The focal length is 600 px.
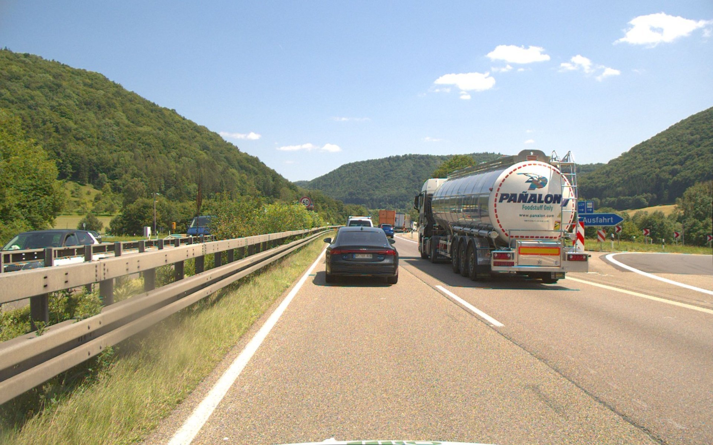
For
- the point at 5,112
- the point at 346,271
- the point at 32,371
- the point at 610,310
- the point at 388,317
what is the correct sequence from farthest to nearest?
the point at 5,112 > the point at 346,271 > the point at 610,310 > the point at 388,317 > the point at 32,371

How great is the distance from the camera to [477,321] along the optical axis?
9.46 m

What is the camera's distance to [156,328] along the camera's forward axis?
6.58m

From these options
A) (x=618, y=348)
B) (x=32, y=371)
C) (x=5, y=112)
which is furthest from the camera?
(x=5, y=112)

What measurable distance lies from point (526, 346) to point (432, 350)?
121 cm

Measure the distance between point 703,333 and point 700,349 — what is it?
4.15ft

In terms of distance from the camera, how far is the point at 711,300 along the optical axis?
1235 cm

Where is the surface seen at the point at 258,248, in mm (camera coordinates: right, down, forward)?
(-2889, 792, 16665)

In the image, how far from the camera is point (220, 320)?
7896mm

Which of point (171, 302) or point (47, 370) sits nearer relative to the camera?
point (47, 370)

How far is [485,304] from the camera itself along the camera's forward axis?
11.5 metres

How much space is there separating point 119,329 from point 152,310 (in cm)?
105

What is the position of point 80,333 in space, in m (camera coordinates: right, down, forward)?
(-2.08, 0.81, 4.42)

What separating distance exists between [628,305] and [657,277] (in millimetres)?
7687

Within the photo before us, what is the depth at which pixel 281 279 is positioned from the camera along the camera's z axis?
14.4 m

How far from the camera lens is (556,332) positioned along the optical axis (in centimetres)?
859

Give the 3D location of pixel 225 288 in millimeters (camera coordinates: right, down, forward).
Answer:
(-2517, 1221, 11032)

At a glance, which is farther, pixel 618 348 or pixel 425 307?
pixel 425 307

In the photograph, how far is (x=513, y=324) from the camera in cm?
924

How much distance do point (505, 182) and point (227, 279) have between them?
786 cm

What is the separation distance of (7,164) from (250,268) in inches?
1527

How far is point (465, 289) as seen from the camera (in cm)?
1399
